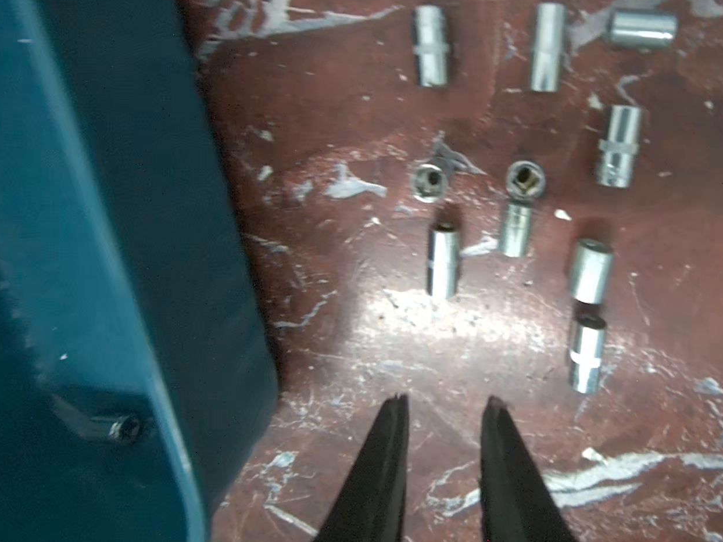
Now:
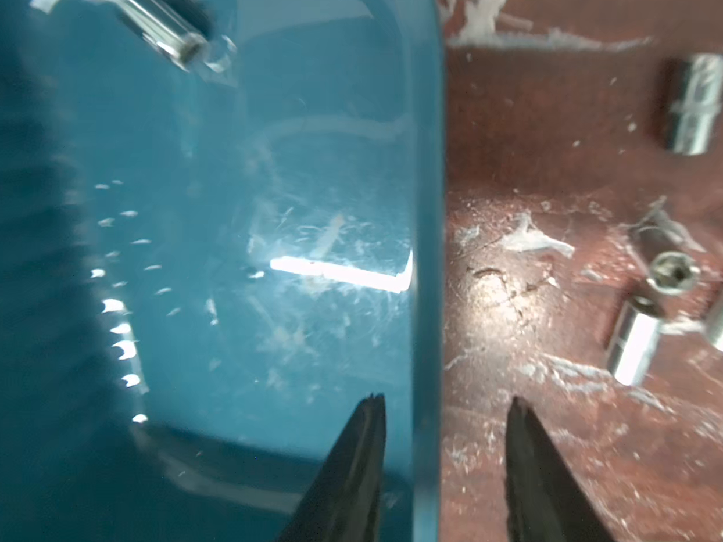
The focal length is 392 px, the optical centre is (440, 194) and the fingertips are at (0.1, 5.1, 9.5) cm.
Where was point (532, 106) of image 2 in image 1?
[327, 74]
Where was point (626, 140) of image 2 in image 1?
[401, 88]
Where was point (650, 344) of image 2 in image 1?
[449, 258]
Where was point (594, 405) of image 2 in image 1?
[436, 333]
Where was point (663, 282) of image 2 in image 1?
[426, 193]
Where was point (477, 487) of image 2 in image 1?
[361, 433]
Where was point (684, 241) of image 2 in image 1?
[468, 168]
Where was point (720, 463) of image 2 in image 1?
[557, 376]
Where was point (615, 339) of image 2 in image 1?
[428, 262]
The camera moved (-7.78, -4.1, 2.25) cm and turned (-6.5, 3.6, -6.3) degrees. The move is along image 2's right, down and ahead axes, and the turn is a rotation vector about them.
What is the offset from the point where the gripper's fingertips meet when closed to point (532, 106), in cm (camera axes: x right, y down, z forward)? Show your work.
In image 1: (327, 74)
Lens distortion: small
With the camera's turn undone = (327, 74) rotated by (6.5, -3.6, 6.3) degrees = (311, 6)
Parallax in x = 311 - 532 = -221 px
Pixels from centre = 311 - 440 = -129 px
Depth = (focal length * move right - pixels from centre * move ahead) / parallax = (392 * (-7.78) - (-129) * 2.25) / (-221) = (-3049.76 - (-290.25)) / (-221) = -2759.51 / (-221) = 12.5 cm
Right of the camera: about 2.9 cm
Down from the camera: about -2.6 cm
From the fingertips = (right, down, depth) - fingertips = (2.9, -2.6, 12.5) - (0.1, 5.1, 9.5) = (2.8, -7.7, 3.0) cm
Between the fingers? no
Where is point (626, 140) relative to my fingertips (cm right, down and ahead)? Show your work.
In image 1: (401, 88)
Lens distortion: small
With the camera's turn undone = (401, 88) rotated by (6.5, -3.6, 6.3) degrees = (389, 32)
Parallax in x = 389 - 626 = -237 px
Pixels from centre = 389 - 440 = -51 px
Depth = (focal length * move right - pixels from centre * move ahead) / parallax = (392 * (-7.78) - (-51) * 2.25) / (-237) = (-3049.76 - (-114.75)) / (-237) = -2935.01 / (-237) = 12.4 cm
Right of the camera = (x - centre x) * depth / focal length = (626 - 440) * 12.4 / 392 = 5.9 cm
Down from the camera = (y - centre y) * depth / focal length = (140 - 194) * 12.4 / 392 = -1.7 cm
From the fingertips = (right, down, depth) - fingertips = (5.9, -1.7, 12.4) - (0.1, 5.1, 9.5) = (5.8, -6.8, 2.9) cm
Between the fingers? no
